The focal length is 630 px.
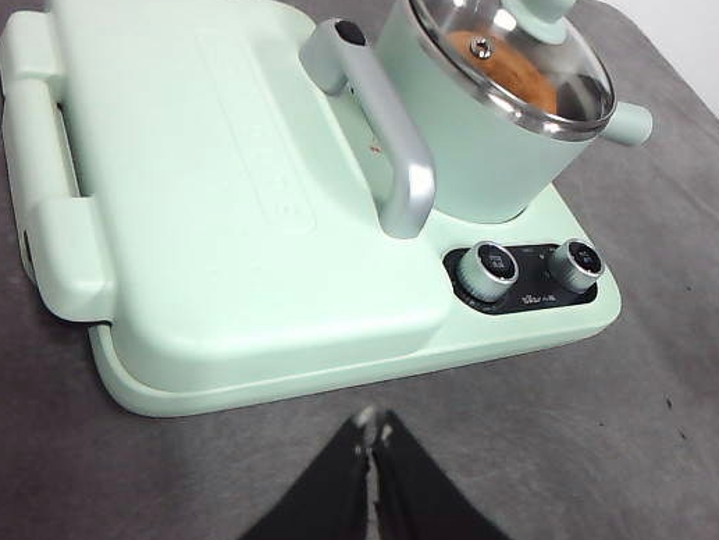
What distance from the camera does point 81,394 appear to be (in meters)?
0.304

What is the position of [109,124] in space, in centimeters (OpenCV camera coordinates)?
(-11.5, -6.7, 29.5)

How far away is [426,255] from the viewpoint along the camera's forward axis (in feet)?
1.090

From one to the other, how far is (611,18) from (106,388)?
98.5 centimetres

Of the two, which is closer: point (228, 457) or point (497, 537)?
point (497, 537)

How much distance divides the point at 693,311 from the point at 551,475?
0.934 feet

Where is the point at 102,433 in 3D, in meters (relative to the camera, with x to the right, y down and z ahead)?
(-0.120, 0.076, 0.297)

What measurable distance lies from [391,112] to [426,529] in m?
0.280

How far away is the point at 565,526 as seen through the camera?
0.377 metres

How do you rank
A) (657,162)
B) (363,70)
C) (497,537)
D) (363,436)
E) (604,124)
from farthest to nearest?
(657,162)
(604,124)
(363,70)
(363,436)
(497,537)

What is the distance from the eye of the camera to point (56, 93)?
31.5cm

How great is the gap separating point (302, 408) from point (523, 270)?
0.169 meters

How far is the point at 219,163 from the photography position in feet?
1.015

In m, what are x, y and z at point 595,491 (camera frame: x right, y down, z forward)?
(0.152, 0.143, 0.403)

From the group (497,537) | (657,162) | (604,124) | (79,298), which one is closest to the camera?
(497,537)

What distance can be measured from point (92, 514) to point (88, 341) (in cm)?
8.6

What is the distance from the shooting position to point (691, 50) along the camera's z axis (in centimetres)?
126.9

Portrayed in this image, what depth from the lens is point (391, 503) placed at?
9.5 cm

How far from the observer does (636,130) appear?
48.9 cm

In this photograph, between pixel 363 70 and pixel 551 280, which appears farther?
pixel 551 280

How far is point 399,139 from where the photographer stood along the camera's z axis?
1.061 ft

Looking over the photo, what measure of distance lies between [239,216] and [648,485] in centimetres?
33.3

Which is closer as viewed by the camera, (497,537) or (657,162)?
(497,537)
